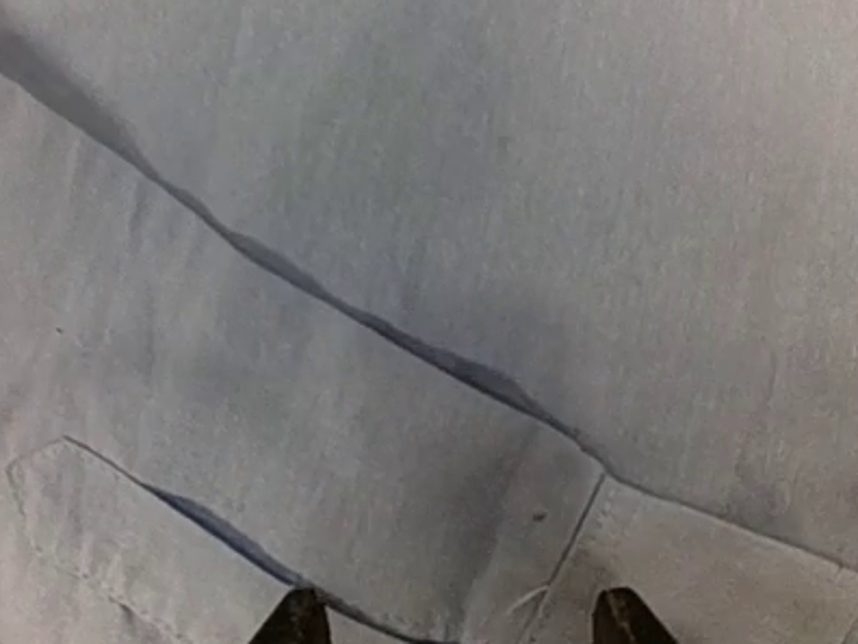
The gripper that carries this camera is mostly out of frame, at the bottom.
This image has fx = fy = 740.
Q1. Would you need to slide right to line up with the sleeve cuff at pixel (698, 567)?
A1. yes

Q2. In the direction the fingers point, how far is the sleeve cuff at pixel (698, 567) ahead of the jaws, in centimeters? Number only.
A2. 2.0

